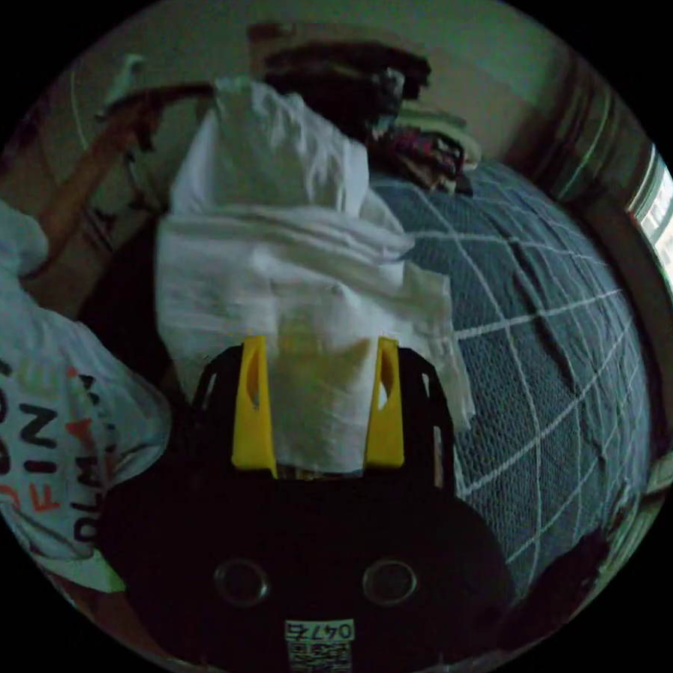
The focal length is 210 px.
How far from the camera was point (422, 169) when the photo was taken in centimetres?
51.4

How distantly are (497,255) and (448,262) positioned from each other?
20.3 centimetres

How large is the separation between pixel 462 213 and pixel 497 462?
24.80 inches

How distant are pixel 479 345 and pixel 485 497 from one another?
256mm

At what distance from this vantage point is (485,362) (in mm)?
311

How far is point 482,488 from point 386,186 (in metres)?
0.716

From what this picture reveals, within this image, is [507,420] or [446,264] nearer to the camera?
[507,420]

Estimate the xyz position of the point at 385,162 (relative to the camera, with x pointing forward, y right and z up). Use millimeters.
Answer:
(549, 166, 573)

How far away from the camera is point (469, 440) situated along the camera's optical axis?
10.06 inches

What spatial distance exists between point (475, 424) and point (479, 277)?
0.307 m

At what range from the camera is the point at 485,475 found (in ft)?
0.768

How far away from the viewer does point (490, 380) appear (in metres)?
0.299

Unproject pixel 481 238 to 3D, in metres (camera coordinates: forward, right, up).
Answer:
(0.459, 0.394, 0.266)

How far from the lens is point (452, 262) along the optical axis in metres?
0.397

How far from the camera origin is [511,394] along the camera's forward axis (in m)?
0.292

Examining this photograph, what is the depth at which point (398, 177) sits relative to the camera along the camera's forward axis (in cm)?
54.4

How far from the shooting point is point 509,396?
0.290 meters

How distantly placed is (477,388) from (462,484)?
0.151m

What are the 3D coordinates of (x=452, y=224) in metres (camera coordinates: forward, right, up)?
(0.463, 0.307, 0.293)

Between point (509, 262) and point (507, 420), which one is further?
point (509, 262)
